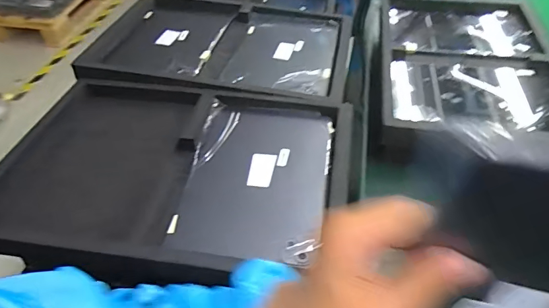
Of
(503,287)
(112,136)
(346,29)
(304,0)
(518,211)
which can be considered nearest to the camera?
(503,287)

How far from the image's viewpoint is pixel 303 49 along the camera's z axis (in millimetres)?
714

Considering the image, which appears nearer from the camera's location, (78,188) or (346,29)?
(78,188)

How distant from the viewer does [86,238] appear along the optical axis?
42.7cm

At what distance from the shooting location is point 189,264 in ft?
1.32

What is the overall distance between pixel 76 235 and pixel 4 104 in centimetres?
151.8

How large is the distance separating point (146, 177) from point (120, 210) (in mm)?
56

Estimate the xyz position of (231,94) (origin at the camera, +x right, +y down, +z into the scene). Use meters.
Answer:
(-0.063, -0.088, 0.593)

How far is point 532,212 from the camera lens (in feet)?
1.56

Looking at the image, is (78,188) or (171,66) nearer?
(78,188)

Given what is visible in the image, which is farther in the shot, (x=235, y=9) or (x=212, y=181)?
(x=235, y=9)

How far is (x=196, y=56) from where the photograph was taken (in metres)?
0.67

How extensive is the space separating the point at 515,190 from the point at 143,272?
0.43 meters

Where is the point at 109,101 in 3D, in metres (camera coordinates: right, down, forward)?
(-0.245, -0.078, 0.607)

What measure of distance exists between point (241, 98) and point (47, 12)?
5.396ft

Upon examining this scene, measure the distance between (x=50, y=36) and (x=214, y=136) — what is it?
1.71 meters

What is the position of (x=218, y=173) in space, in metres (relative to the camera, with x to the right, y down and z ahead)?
(-0.070, 0.023, 0.507)

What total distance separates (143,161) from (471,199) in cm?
42.3

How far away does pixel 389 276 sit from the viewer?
0.23 meters

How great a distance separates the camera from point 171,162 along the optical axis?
1.743 ft

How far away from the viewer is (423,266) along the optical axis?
0.23 m

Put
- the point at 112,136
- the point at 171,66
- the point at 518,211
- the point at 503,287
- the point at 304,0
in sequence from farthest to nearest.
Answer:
the point at 304,0, the point at 171,66, the point at 112,136, the point at 518,211, the point at 503,287

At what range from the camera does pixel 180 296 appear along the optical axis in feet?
1.12
